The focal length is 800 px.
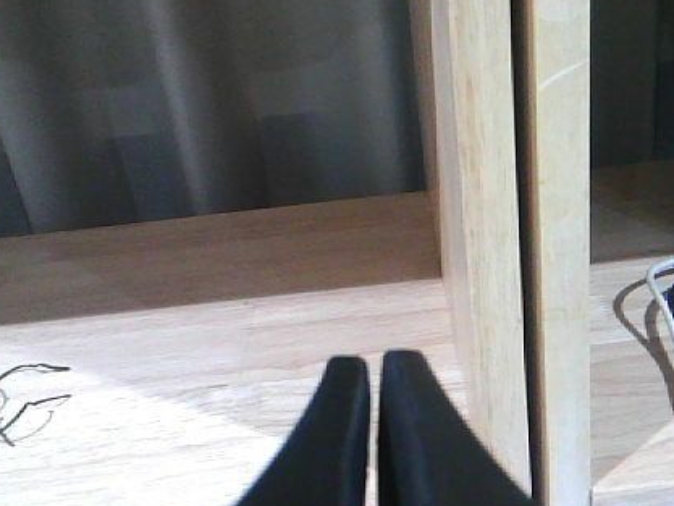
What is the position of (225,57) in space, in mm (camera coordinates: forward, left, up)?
(614, 86, 151)

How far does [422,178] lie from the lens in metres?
0.651

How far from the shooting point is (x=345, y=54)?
0.612 metres

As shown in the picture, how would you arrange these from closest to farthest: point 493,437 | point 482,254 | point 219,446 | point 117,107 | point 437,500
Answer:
point 437,500 → point 482,254 → point 493,437 → point 219,446 → point 117,107

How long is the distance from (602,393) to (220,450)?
0.174 meters

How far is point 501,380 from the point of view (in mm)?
287

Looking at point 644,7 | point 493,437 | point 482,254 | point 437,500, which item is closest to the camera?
point 437,500

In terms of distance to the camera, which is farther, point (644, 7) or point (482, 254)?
point (644, 7)

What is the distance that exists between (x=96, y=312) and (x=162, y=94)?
0.701 ft

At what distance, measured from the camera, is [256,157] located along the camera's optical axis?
652 mm

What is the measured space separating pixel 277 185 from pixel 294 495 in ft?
1.928

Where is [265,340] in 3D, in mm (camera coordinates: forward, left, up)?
(439, 38, -47)

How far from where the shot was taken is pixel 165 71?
0.613m

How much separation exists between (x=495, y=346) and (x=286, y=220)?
311 mm

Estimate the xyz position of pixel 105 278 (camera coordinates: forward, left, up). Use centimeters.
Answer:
(52.6, 14.8, -1.6)

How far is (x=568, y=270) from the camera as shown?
0.270 m

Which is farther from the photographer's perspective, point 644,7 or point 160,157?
point 160,157

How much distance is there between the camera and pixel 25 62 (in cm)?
60.9

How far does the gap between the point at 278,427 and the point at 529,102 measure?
201mm

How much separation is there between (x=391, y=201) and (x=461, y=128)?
0.335m

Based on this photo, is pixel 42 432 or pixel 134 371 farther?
pixel 134 371

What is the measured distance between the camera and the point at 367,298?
18.23 inches

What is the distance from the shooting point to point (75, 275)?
53.6 cm
